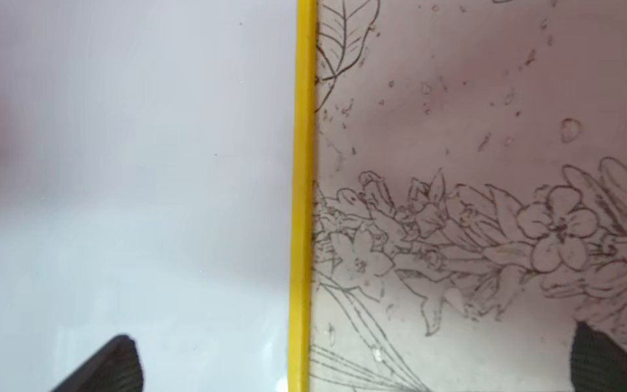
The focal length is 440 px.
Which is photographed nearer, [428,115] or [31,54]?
[428,115]

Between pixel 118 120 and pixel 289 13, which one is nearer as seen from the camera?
pixel 289 13

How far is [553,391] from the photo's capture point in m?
0.130

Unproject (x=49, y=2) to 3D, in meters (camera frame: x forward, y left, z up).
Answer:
(0.207, 0.122, 0.085)

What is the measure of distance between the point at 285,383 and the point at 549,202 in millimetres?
104

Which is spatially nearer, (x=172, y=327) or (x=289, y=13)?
(x=289, y=13)

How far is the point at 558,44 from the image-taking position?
0.390 ft

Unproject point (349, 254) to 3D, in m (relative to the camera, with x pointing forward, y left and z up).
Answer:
(0.153, -0.013, -0.017)

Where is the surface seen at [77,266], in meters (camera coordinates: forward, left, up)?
(0.207, 0.099, -0.025)

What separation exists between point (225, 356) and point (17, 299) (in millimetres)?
112

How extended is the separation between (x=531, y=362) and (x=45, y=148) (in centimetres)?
21.0

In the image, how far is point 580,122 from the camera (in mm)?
119

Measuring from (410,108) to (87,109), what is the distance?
14.3 cm

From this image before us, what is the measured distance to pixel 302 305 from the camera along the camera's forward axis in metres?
0.161

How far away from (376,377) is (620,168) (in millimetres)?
95

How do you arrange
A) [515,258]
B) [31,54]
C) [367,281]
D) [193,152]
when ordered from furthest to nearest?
1. [31,54]
2. [193,152]
3. [367,281]
4. [515,258]

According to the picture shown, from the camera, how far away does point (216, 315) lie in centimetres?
17.8

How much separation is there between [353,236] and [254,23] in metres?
0.081

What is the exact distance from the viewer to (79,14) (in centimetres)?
19.9

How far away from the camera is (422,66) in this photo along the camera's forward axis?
0.137 meters

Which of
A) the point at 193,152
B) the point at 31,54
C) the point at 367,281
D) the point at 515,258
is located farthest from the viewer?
the point at 31,54

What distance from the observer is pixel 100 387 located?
3.64 inches

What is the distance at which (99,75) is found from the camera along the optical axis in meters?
0.196
